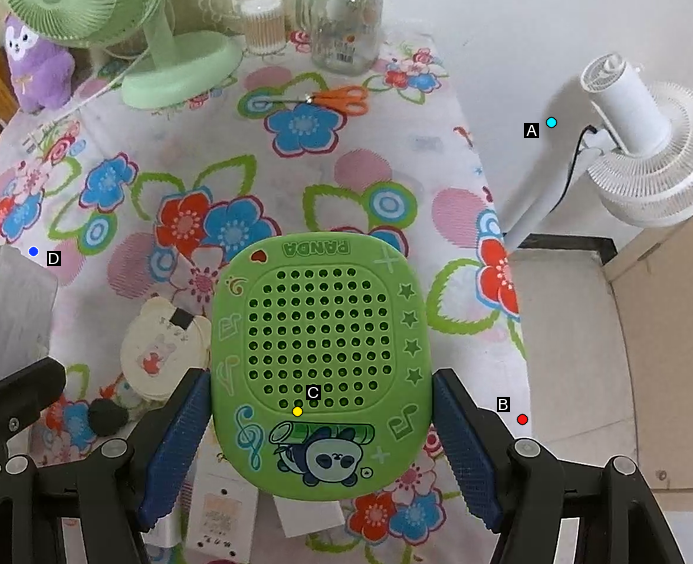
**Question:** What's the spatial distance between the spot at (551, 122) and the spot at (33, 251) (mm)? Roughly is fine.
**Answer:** Roughly 889 mm.

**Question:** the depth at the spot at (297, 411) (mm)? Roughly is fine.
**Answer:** That's 108 mm.

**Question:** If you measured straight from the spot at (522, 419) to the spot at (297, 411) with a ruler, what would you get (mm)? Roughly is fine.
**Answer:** It's about 211 mm.

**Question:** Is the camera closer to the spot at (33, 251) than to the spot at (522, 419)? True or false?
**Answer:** false

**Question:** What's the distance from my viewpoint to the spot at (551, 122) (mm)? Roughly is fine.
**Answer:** Roughly 618 mm.

